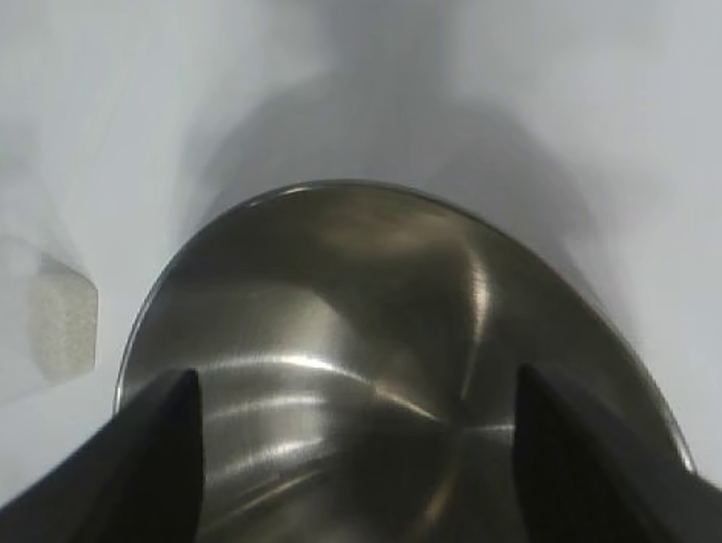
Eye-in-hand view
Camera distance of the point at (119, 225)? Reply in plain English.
14.5 inches.

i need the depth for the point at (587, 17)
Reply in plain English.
That's 11.0 inches.

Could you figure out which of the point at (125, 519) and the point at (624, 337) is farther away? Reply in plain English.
The point at (624, 337) is further.

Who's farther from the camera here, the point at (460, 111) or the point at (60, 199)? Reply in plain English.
Farther: the point at (60, 199)

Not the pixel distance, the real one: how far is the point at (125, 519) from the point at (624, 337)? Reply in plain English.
The distance is about 8.9 inches.

